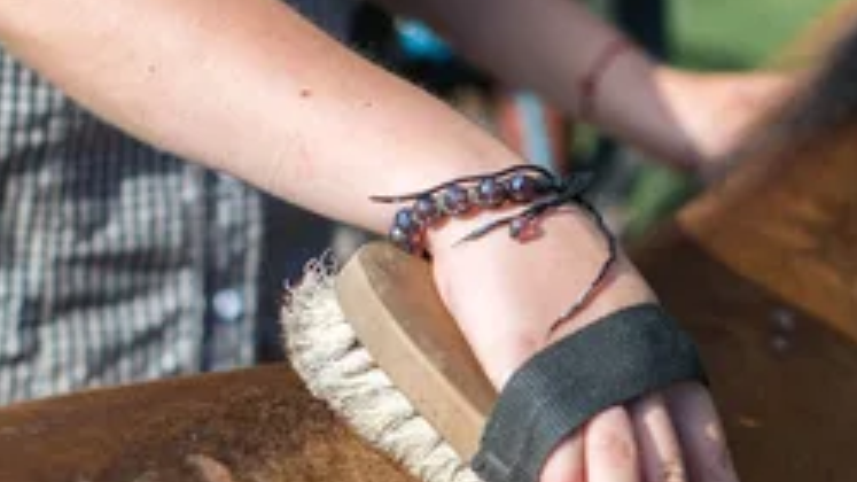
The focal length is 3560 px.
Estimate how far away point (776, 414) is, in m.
1.263
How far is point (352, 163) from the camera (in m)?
1.127
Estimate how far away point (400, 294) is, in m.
1.135
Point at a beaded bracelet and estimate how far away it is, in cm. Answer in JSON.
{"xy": [497, 197], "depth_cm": 113.2}
